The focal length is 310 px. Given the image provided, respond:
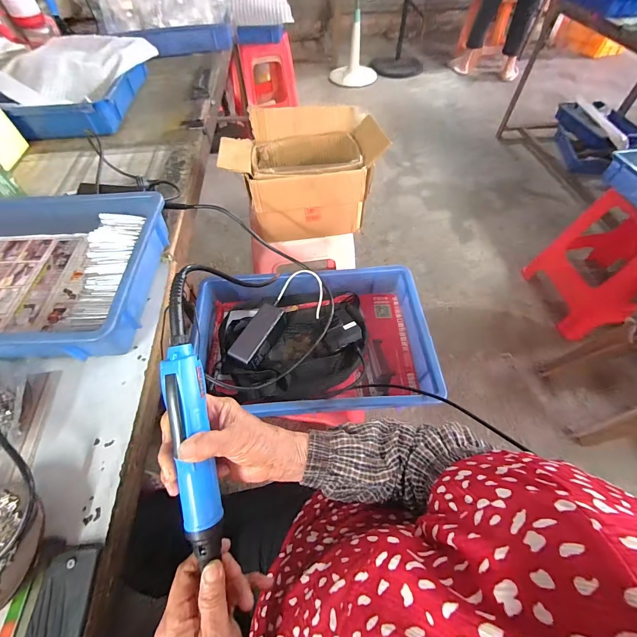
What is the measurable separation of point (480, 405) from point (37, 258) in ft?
3.933

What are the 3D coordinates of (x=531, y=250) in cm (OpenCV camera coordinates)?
(101.1, -32.3, 146.4)

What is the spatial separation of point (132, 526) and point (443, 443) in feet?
1.219

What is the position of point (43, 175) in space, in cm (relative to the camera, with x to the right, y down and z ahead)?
(-60.8, -31.5, 68.2)

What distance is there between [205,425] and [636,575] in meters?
0.288

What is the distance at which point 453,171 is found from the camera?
1804mm

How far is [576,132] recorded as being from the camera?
6.417 ft

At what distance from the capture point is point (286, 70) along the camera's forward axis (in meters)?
1.713

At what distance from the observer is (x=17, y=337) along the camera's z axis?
0.404m

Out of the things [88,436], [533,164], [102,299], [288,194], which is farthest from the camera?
[533,164]

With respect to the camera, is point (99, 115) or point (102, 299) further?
point (99, 115)

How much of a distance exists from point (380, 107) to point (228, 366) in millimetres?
2379

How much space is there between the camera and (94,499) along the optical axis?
1.127 ft

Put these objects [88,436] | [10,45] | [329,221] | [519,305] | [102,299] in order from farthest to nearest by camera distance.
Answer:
[519,305] > [10,45] > [329,221] > [102,299] > [88,436]

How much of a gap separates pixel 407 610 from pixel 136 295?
0.461m

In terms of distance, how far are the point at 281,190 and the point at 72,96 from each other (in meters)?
0.645

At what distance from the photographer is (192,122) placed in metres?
0.824

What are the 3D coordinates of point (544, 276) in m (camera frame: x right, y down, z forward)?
(0.920, -0.170, 1.253)

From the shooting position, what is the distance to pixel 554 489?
0.185 m

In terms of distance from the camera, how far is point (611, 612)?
12.8cm

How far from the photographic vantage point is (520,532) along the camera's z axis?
170mm

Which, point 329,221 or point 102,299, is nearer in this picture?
point 102,299

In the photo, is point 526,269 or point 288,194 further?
point 526,269
